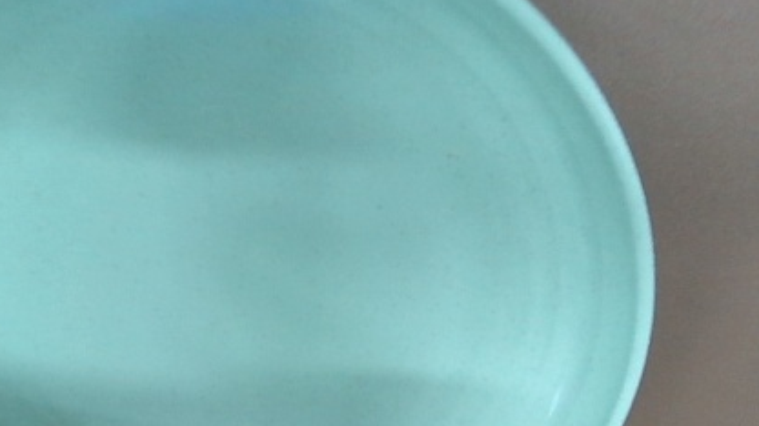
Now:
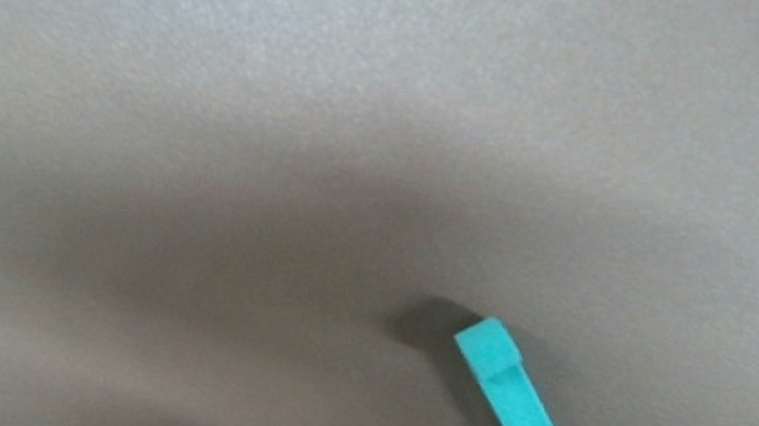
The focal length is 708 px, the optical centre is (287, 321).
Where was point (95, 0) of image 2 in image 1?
out of view
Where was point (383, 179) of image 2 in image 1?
out of view
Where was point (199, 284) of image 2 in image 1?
out of view
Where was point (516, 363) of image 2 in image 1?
out of view
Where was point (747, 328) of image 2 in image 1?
out of view
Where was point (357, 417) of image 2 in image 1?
out of view
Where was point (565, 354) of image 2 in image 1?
out of view
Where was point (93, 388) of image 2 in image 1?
out of view
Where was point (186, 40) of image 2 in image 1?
out of view
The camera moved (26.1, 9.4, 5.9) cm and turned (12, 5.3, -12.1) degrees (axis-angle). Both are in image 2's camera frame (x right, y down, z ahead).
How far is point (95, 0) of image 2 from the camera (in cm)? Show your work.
Match in image 1: out of view, so can't triangulate
Depth ≈ 11.9 cm
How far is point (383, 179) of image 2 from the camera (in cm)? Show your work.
Match in image 1: out of view, so can't triangulate
Depth ≈ 12.7 cm
